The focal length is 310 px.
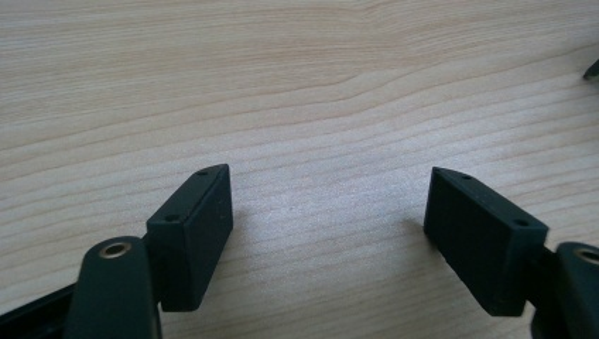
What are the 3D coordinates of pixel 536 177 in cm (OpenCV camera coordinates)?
(9.2, 0.3, 11.7)

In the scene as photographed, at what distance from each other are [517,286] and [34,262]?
0.138m

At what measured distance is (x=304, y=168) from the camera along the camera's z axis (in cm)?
11.8

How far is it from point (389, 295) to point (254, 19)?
5.70 inches

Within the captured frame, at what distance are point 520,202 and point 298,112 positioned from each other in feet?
0.300

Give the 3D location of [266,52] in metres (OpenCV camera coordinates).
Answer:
(-0.015, -0.056, 0.148)

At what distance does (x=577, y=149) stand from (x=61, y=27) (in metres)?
0.245

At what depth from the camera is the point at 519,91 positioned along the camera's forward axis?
0.451 ft

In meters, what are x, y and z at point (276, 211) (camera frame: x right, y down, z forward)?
(-0.008, 0.015, 0.109)

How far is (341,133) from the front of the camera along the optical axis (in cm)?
12.5

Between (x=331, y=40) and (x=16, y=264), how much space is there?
0.154 metres

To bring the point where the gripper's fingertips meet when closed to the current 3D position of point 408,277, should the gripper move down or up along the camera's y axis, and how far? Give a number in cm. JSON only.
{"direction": "down", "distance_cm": 2.9}

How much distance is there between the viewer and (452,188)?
3.13 inches

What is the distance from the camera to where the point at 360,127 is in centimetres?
12.7

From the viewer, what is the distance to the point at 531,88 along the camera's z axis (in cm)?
13.8

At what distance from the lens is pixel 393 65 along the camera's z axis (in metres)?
0.145

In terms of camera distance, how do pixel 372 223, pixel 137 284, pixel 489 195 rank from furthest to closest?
pixel 372 223 > pixel 489 195 > pixel 137 284

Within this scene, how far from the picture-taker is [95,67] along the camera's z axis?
5.61 inches

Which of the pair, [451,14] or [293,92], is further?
[451,14]

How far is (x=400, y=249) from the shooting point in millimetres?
103

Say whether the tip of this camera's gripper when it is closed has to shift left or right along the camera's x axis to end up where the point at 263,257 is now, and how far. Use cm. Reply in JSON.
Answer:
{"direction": "left", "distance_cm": 2.2}

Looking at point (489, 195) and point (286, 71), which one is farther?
point (286, 71)

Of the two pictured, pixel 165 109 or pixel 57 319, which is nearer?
pixel 57 319

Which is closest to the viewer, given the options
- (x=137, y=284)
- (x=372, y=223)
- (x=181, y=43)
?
(x=137, y=284)

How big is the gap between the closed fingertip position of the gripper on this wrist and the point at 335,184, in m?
0.004

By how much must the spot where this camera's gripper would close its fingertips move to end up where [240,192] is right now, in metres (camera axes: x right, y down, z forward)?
(-0.032, 0.002, 0.000)
